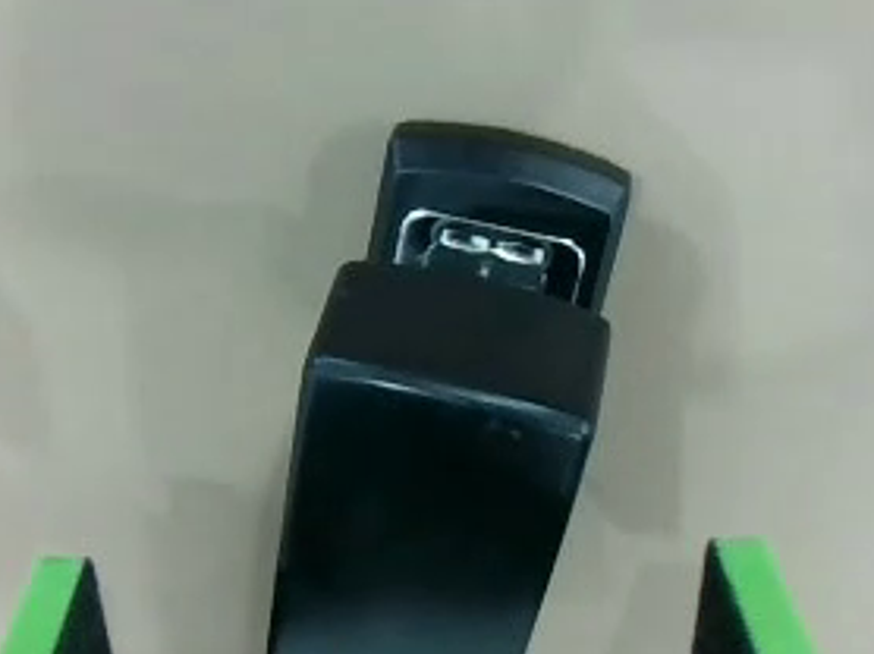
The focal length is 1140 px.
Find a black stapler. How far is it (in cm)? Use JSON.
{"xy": [457, 360], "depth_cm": 10.2}
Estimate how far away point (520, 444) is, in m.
0.099
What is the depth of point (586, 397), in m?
0.100
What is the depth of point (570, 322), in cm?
10.7
